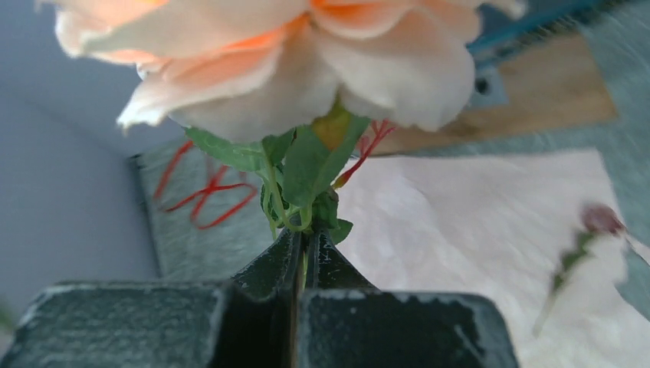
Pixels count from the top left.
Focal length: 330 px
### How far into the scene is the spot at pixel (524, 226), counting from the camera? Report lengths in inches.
Approximately 20.9 in.

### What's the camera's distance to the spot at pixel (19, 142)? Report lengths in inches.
Approximately 17.5 in.

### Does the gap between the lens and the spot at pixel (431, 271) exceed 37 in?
No.

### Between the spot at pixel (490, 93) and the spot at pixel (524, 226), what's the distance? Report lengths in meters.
Approximately 0.244 m.

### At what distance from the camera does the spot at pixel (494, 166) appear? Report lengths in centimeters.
Approximately 56.8 cm.

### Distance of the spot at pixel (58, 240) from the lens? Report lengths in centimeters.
Approximately 44.2 cm.

